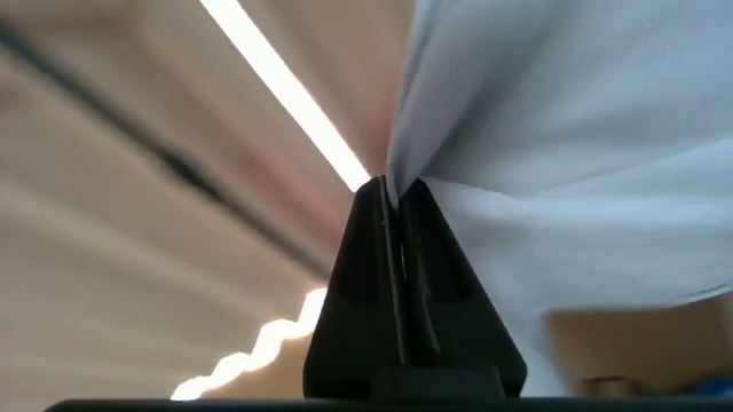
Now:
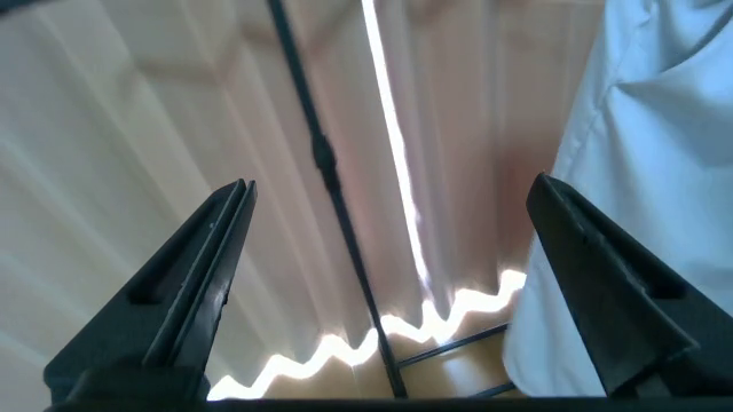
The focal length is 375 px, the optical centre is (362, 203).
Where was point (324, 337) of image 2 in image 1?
[312, 295]
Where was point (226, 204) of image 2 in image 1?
on the gripper
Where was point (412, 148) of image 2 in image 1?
[315, 100]
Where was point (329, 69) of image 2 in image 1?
[167, 40]
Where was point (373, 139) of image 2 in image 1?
[265, 104]
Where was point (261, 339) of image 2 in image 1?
[250, 317]
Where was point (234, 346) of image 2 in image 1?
[225, 333]
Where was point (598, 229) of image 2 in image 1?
on the gripper
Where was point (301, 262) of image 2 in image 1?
[253, 246]
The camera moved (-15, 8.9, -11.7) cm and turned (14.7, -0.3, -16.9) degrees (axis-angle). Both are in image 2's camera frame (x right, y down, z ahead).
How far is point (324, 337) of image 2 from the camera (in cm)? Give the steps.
In image 1: (312, 295)
Lens distortion: small
Without the rotation = (312, 295) rotated by (-14.7, 0.3, 16.9) degrees = (267, 384)
Shift in x = 267 - 324 = -57 px
Pixels from centre = 267 - 362 = -95 px
Depth = (focal length * move right - pixels from centre * move ahead) / shift = (375 * (-15) - (-95) * (-11.7)) / (-57) = (-5625 - 1111.5) / (-57) = -6736.5 / (-57) = 118.2 cm
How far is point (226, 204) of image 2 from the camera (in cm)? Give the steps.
In image 1: it moves with the camera, so can't triangulate
Depth: about 13.2 cm
